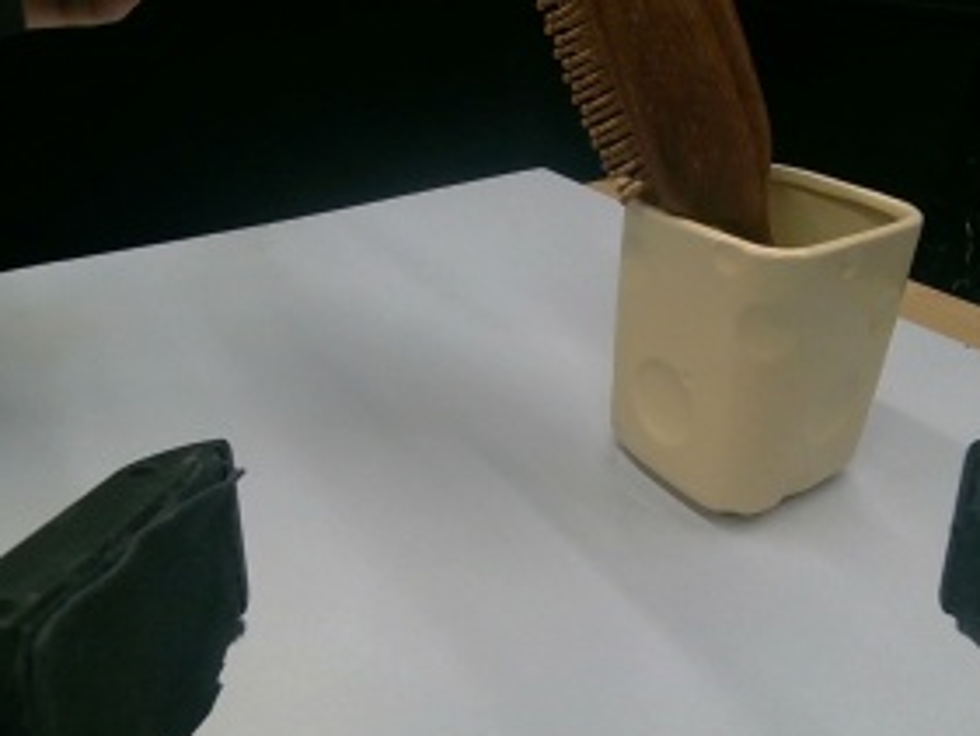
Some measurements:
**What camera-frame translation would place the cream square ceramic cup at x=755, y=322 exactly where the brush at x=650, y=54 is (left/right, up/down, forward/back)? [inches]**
left: 1.3 in, then up: 3.2 in, then back: 0.3 in

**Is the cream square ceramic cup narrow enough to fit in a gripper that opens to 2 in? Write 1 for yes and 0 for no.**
0

